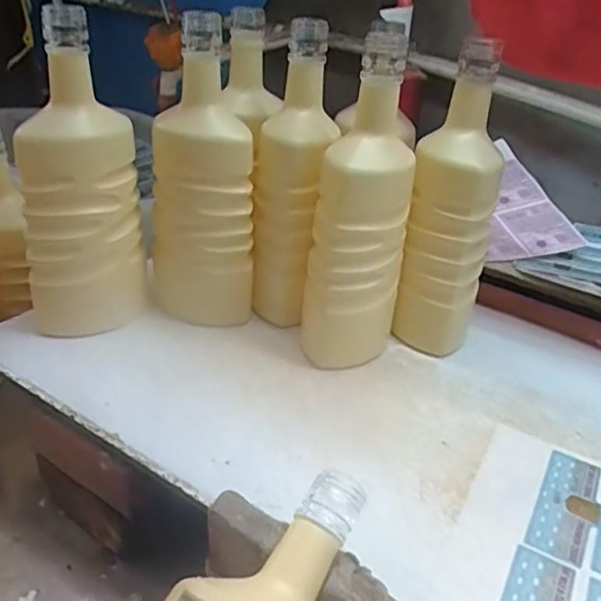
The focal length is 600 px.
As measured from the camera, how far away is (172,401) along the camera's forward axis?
1.485 ft

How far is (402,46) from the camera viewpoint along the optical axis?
0.420 metres

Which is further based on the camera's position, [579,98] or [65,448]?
[579,98]

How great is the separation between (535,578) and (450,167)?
0.915 ft

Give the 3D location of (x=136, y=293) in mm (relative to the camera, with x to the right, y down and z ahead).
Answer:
(-147, -6, 542)

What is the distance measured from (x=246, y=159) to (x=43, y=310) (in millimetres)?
211

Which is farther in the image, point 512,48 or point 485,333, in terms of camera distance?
point 485,333

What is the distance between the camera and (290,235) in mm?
510

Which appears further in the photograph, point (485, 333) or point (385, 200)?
point (485, 333)

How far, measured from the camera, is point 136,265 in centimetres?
53.0

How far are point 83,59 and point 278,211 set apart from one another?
0.614 ft

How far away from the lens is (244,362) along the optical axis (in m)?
0.499

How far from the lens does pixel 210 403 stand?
0.451 meters

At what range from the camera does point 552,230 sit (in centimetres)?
71.3

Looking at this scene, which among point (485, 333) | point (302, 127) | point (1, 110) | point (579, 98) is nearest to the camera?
point (302, 127)

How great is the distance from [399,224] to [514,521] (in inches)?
8.81

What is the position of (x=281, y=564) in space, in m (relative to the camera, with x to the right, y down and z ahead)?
(-0.010, 0.134, 0.306)

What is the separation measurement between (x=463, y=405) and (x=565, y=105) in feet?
1.460

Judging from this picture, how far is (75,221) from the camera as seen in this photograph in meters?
0.461

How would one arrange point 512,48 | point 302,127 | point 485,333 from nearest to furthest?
point 512,48 → point 302,127 → point 485,333

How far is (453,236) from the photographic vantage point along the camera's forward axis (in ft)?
1.583

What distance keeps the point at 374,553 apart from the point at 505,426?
6.73 inches

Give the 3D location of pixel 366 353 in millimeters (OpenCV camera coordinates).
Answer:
(56, 45, 514)
